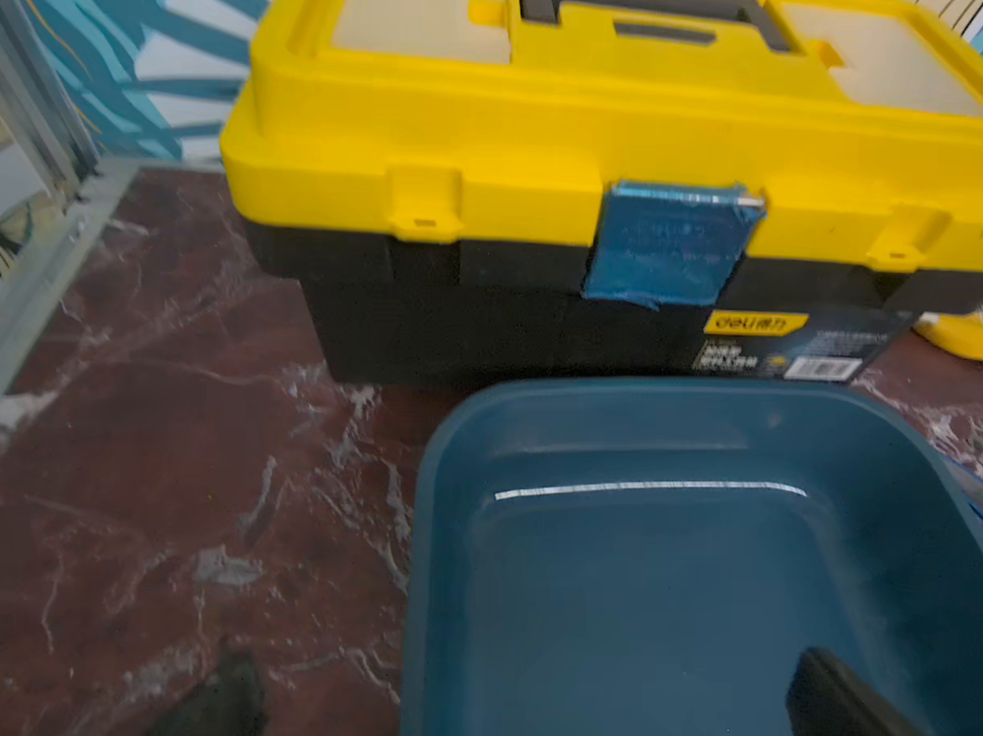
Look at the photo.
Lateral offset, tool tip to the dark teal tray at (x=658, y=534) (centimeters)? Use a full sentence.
The left/right displacement of the dark teal tray at (x=658, y=534) relative to the tool tip is 7.2 cm to the right.
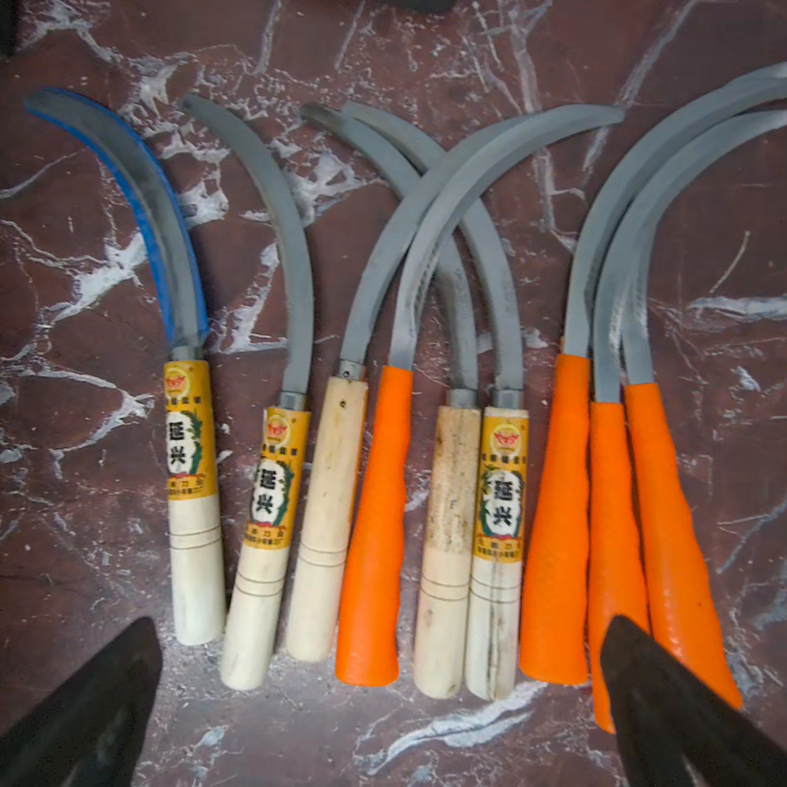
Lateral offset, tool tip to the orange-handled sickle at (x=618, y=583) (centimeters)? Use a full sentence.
The left/right displacement of the orange-handled sickle at (x=618, y=583) relative to the tool tip is 11.1 cm to the right.
